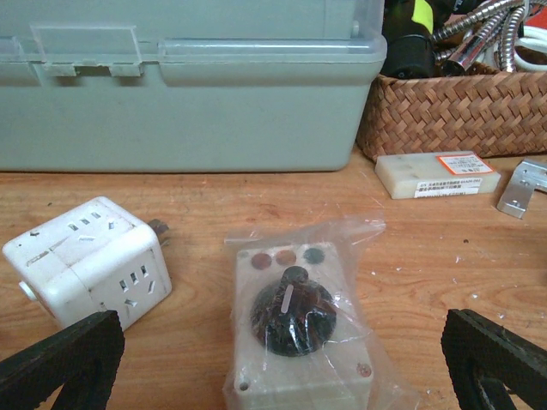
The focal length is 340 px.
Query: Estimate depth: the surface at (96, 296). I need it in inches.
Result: 6.4 inches.
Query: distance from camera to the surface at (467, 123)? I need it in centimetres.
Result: 30.7 centimetres.
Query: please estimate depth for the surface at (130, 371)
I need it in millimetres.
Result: 174 millimetres.
